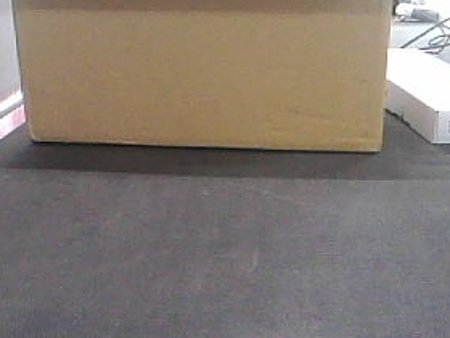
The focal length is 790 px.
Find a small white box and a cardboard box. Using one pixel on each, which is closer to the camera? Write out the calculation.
Small white box: pixel (449, 103), depth ≈ 106.4 cm
Cardboard box: pixel (249, 45), depth ≈ 95.9 cm
Comparison: 95.9 < 106.4
Closer to the camera: cardboard box
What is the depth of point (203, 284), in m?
0.621
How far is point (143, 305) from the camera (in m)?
0.585
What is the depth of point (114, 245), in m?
0.701
